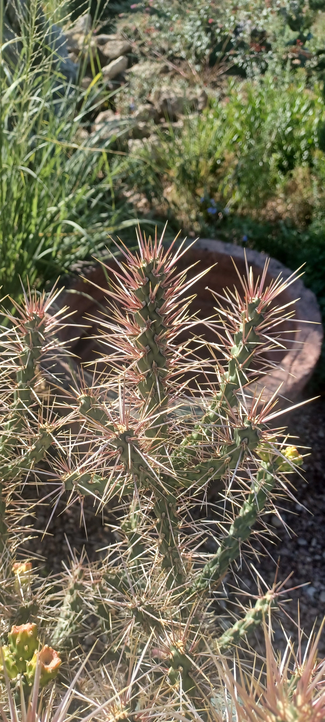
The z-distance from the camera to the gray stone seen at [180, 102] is 2.9 m.
